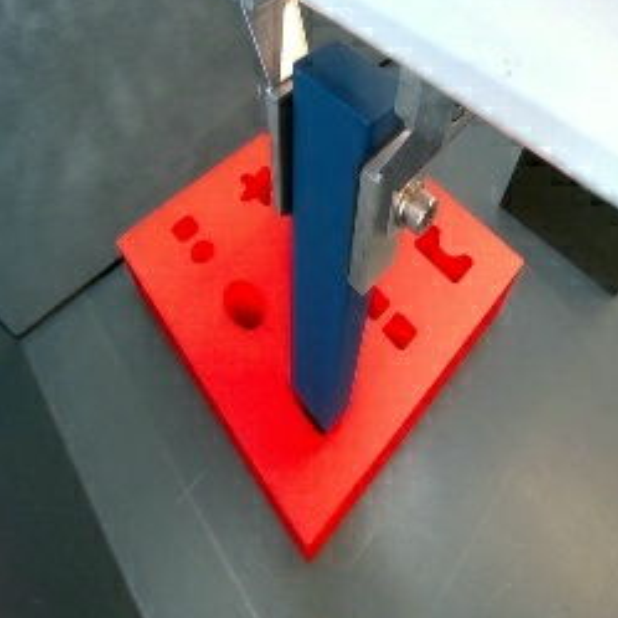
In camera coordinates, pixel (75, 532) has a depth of 239 mm.
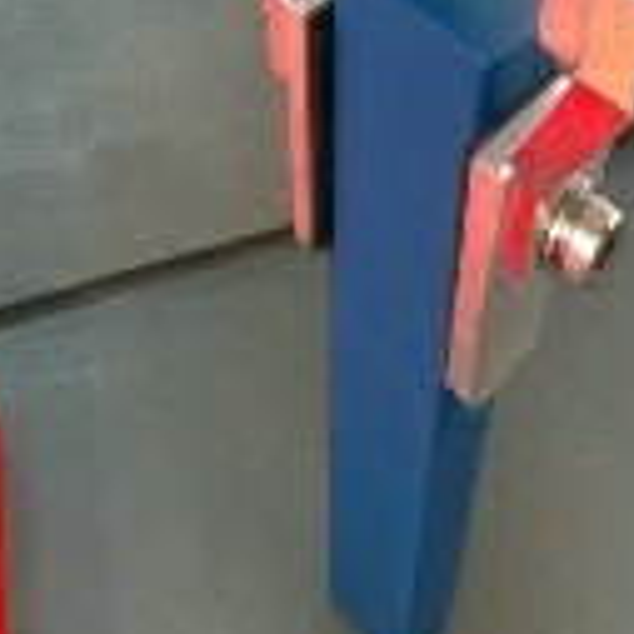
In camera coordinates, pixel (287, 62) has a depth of 143 mm.
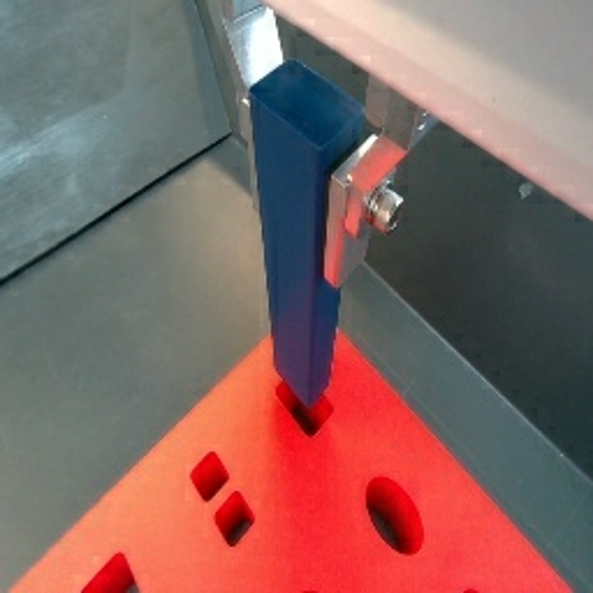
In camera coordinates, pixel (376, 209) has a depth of 112 mm.
